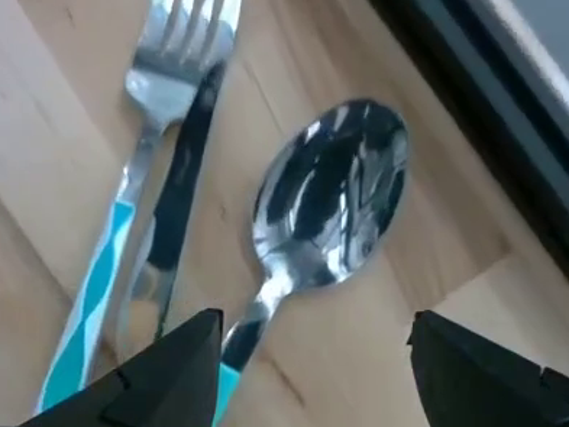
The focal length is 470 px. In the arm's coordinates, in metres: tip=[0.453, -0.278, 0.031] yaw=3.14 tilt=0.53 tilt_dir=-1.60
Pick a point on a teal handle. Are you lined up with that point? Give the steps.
Teal handle: pixel (90, 309)
Going straight down, the gripper lands at: (315, 335)
Offset right in the image ~ -0.065 m
Offset up in the image ~ 0.008 m
Image right, in the arm's axes = (cos(yaw), sin(yaw)) = (cos(3.14), sin(3.14)) = (-1.000, 0.002)
Image up, in the arm's axes = (-sin(yaw), cos(yaw)) = (-0.002, -1.000)
Move = offset right * image right + offset up * image up = -0.065 * (-1.000, 0.002) + 0.008 * (-0.002, -1.000) = (0.065, -0.008) m
New position = tip + move = (0.453, -0.278) + (0.065, -0.008) = (0.518, -0.286) m
Length of the move = sqrt(0.065**2 + (-0.008)**2) = 0.065 m
Lined up (within 0.02 m)? 0.065 >= 0.02, so no
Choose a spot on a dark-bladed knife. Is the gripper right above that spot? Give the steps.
Dark-bladed knife: pixel (186, 158)
Going straight down, the gripper lands at: (315, 335)
Offset right in the image ~ -0.039 m
Offset up in the image ~ 0.053 m
Image right, in the arm's axes = (cos(yaw), sin(yaw)) = (cos(3.14), sin(3.14)) = (-1.000, 0.002)
Image up, in the arm's axes = (-sin(yaw), cos(yaw)) = (-0.002, -1.000)
Move = offset right * image right + offset up * image up = -0.039 * (-1.000, 0.002) + 0.053 * (-0.002, -1.000) = (0.039, -0.053) m
New position = tip + move = (0.453, -0.278) + (0.039, -0.053) = (0.492, -0.331) m
Length of the move = sqrt(0.039**2 + (-0.053)**2) = 0.066 m
Lined up (within 0.02 m)? 0.066 >= 0.02, so no
